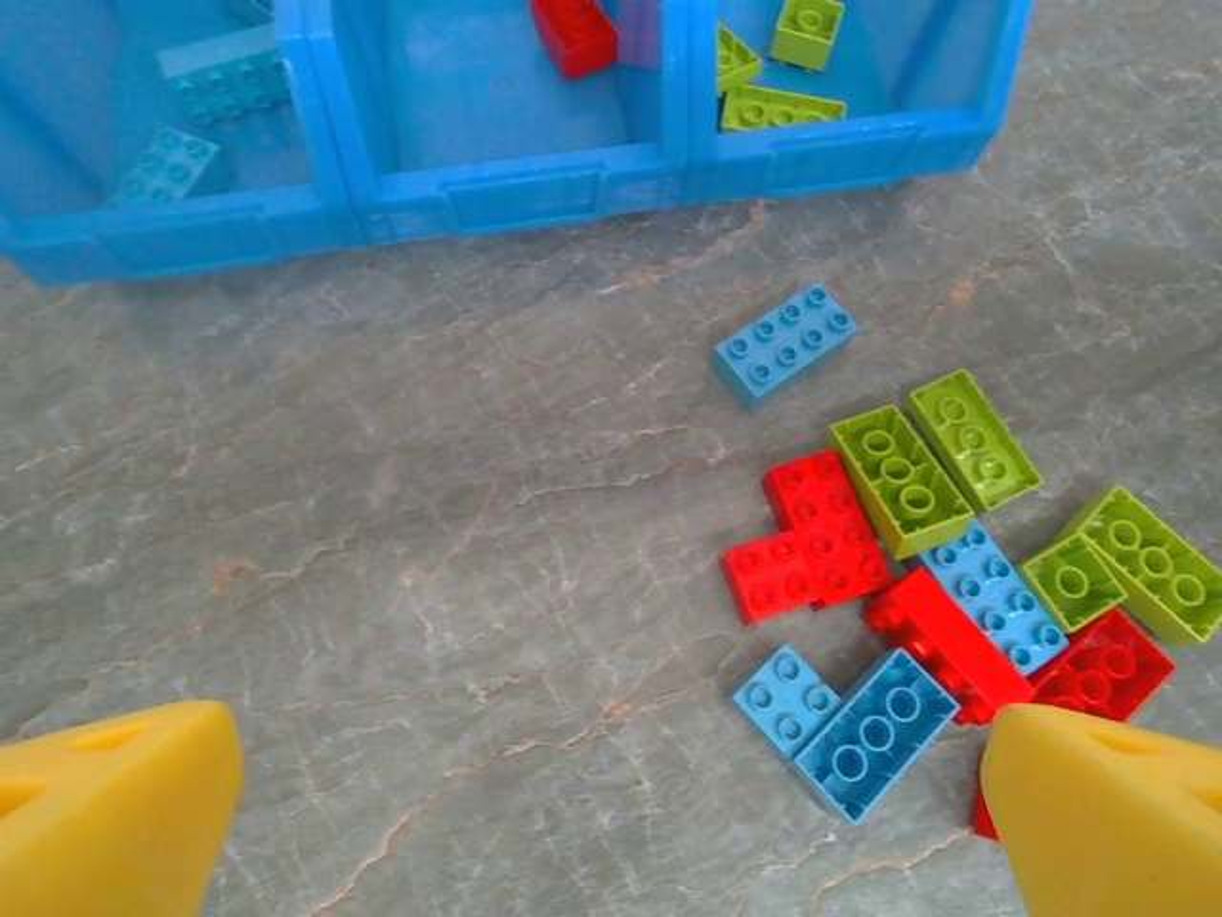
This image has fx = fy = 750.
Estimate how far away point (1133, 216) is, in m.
0.405
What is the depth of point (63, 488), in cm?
34.1
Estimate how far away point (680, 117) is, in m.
0.328
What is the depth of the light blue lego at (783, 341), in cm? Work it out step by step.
Physical size ≈ 6.8 cm
Endpoints: (726, 383), (837, 303)
Size in the image = √((837 - 726)² + (383 - 303)²) = 137 px
Distance = focal length × physical size / size in the image = 750 × 6.8 / 137 = 37.2 cm
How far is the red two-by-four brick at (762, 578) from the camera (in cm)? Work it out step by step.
Physical size ≈ 3.3 cm
Endpoints: (732, 589), (806, 563)
Size in the image = √((806 - 732)² + (589 - 563)²) = 78 px
Distance = focal length × physical size / size in the image = 750 × 3.3 / 78 = 31.7 cm
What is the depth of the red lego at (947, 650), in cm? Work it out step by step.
Physical size ≈ 2.6 cm
Endpoints: (927, 670), (975, 626)
Size in the image = √((975 - 927)² + (670 - 626)²) = 65 px
Distance = focal length × physical size / size in the image = 750 × 2.6 / 65 = 30.0 cm
